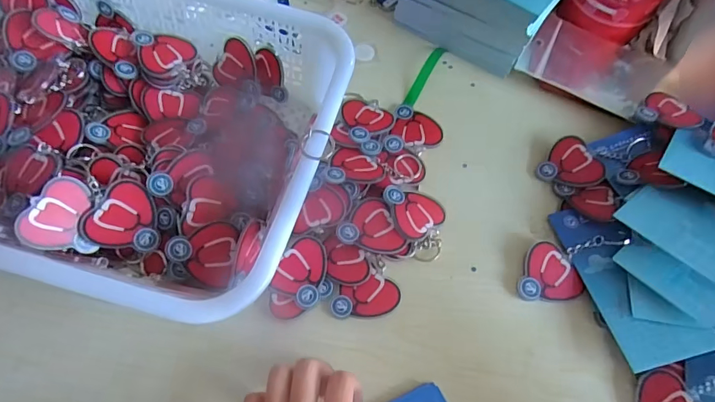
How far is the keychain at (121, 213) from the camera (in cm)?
33.4
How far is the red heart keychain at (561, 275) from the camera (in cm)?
35.9
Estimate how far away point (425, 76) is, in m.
0.444
